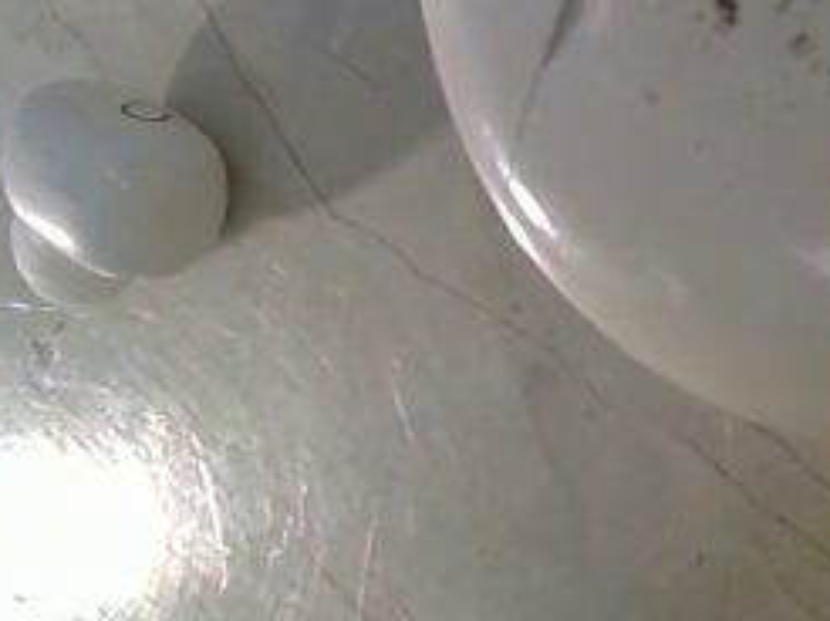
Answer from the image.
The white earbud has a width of 0.018 metres.
